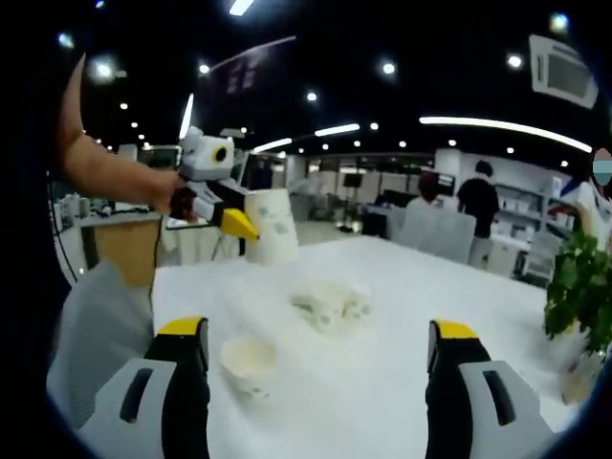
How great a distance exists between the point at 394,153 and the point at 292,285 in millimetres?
5359

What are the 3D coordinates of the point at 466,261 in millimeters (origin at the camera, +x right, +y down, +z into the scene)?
(795, 153, 844)

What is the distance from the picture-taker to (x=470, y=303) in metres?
0.476

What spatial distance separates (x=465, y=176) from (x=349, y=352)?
17.278 feet

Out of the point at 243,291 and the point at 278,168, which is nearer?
the point at 243,291

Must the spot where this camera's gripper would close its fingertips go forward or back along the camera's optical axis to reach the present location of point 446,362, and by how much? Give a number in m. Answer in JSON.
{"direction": "back", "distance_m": 0.068}

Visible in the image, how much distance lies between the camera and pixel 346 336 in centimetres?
37.3

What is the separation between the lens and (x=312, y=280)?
62.0 cm

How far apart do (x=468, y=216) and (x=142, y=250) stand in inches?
99.17

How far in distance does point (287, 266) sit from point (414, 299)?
1.450 ft

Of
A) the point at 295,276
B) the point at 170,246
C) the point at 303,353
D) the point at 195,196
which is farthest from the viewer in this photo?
the point at 170,246

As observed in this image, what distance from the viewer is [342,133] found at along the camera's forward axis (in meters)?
5.108

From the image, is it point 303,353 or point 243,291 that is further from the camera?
point 243,291

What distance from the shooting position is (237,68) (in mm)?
590

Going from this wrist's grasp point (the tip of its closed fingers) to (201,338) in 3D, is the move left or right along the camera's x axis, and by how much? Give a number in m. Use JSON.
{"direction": "left", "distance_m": 0.067}

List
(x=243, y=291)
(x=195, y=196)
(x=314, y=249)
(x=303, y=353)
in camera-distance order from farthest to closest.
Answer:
(x=314, y=249) > (x=243, y=291) > (x=303, y=353) > (x=195, y=196)

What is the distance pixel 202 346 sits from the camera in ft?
0.247

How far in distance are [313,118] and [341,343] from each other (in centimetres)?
482.9

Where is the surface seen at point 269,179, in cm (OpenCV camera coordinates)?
(-124.7, -144.8, 530.7)

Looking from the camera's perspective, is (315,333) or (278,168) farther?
(278,168)

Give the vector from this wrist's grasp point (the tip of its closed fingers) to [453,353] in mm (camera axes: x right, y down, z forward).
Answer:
(50, -2, -66)

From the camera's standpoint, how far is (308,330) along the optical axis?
1.261 feet

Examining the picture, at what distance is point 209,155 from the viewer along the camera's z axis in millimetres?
240

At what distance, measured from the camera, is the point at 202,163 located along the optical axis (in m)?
0.237

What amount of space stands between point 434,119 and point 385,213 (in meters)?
2.310

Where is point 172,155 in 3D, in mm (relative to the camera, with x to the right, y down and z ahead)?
(-4287, -2321, 4681)

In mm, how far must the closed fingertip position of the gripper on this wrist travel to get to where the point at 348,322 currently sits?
325
